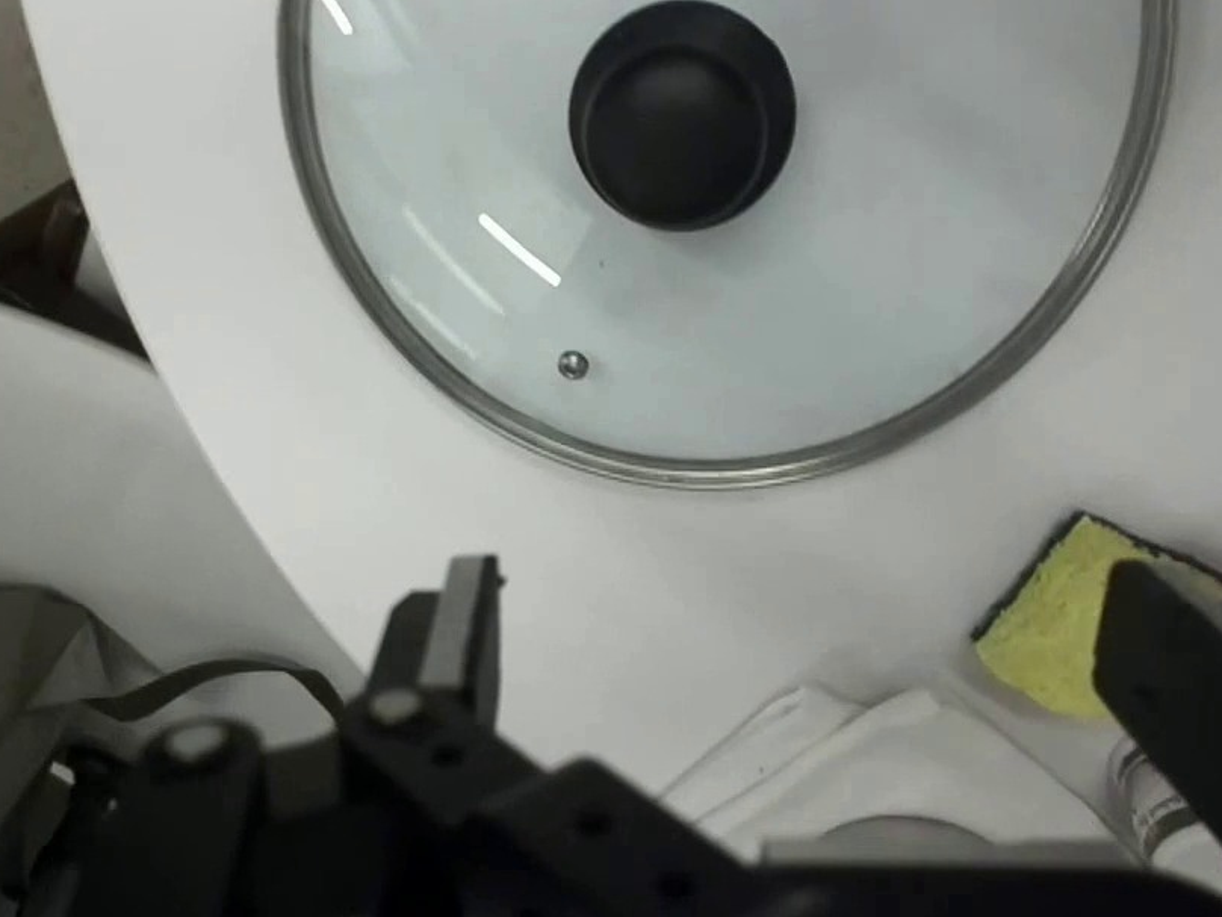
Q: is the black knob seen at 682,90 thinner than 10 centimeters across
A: yep
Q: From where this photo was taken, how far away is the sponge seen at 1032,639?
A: about 36.2 centimeters
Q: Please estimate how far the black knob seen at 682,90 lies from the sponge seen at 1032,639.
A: about 21.2 centimeters
